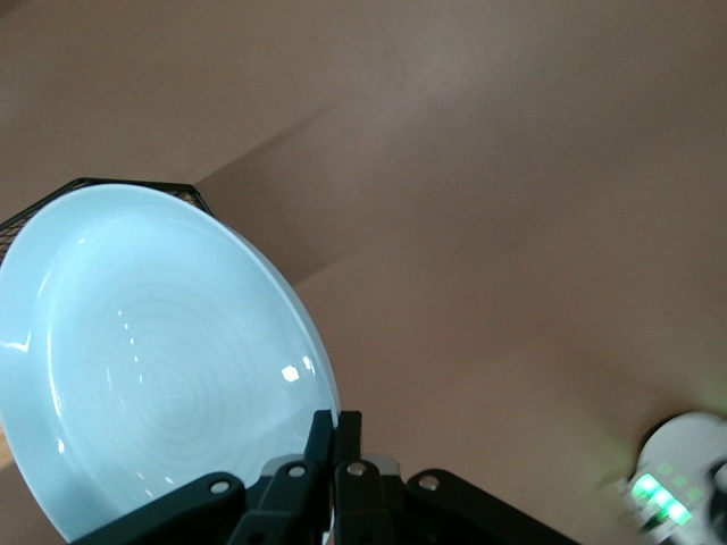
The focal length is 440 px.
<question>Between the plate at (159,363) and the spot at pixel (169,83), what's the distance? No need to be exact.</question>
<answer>roughly 0.46 metres</answer>
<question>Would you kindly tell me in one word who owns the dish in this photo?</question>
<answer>Unknown</answer>
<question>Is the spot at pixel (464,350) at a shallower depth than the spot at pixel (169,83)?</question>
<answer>no</answer>
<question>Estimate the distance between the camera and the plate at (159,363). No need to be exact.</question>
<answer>roughly 0.18 metres</answer>
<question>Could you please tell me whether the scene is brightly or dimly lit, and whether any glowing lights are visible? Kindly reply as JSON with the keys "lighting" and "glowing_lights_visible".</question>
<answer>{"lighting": "dim", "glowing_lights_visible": true}</answer>
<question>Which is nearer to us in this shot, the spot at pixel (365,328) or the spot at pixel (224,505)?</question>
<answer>the spot at pixel (224,505)</answer>
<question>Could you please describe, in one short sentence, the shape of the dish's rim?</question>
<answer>The dish's rim is round, though it looks oval from this angle.</answer>
